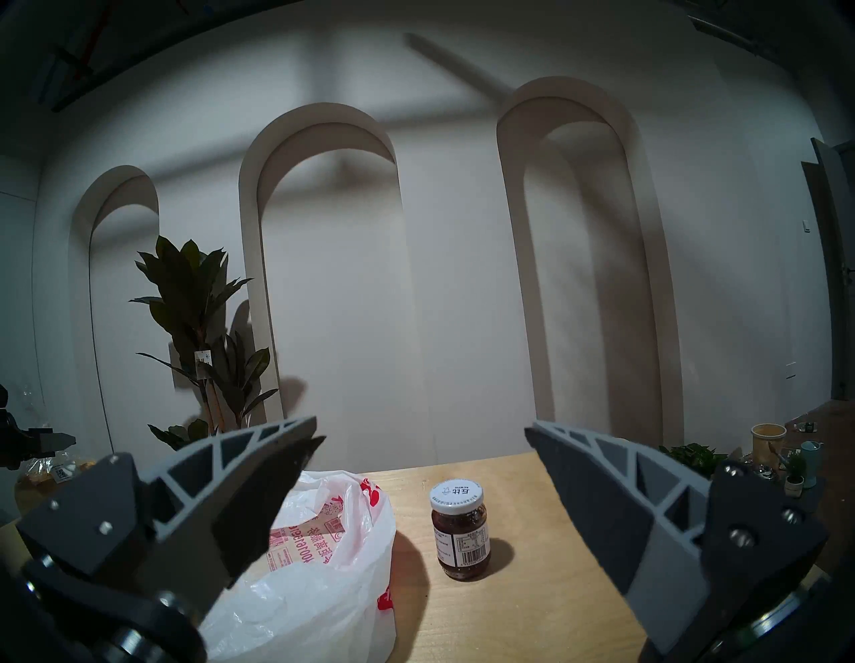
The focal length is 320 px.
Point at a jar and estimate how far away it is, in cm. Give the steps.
Pixel: (458, 514)
Opposite edges: (454, 479), (468, 579)
Apparent size = sqrt((468 - 454)^2 + (579 - 479)^2) = 101 px
True size: about 10.3 cm
Depth = focal length * true size / apparent size = 320 * 10.3 / 101 = 32.6 cm
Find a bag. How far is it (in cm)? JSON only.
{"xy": [316, 609], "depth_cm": 20.3}
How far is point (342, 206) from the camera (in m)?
1.702
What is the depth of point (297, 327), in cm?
171.5
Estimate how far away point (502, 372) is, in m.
1.504
